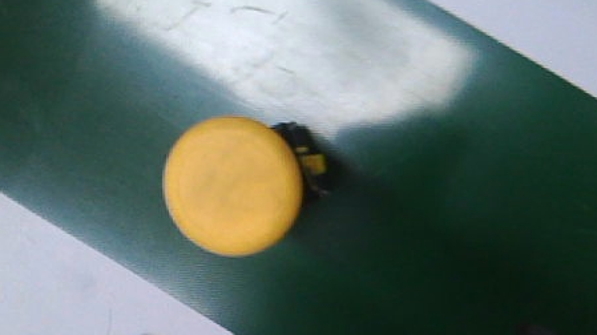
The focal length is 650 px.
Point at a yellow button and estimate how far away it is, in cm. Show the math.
Position in the image: (234, 185)
Endpoints: (164, 186), (302, 186)
Apparent size = 302 - 164 = 138 px
Real size ~ 3.8 cm
Depth = focal length * real size / apparent size = 650 * 3.8 / 138 = 17.9 cm
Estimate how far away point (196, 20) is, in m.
0.249
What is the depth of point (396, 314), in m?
0.252
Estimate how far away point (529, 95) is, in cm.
24.2
